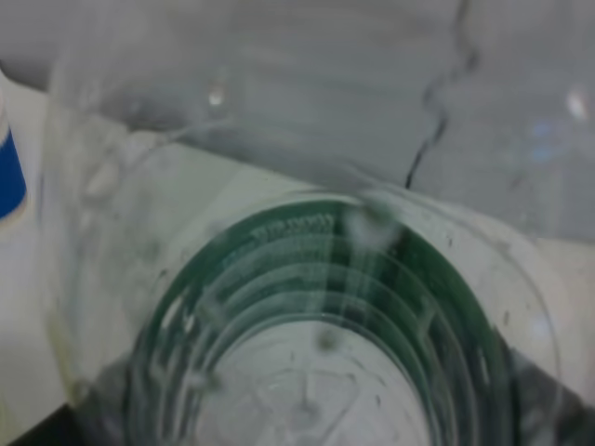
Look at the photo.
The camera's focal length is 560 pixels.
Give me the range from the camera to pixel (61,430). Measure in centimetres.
Somewhere near 8.0 cm.

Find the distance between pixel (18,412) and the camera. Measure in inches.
Around 12.2 in.

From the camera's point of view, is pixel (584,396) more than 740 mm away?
No

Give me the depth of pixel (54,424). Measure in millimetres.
Somewhere near 80 mm.

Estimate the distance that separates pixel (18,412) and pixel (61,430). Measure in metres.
~0.268 m

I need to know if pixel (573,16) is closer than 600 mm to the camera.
Yes

